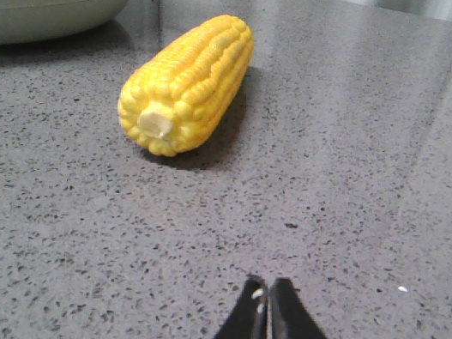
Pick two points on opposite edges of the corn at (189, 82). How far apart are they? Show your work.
Real span ~ 5.0 cm
Edge pixels: (163, 49), (219, 120)
Span in the image = sqrt((219 - 163)**2 + (120 - 49)**2) = 90 px
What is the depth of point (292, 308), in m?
0.096
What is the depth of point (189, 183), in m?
0.215
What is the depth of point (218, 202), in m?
0.206
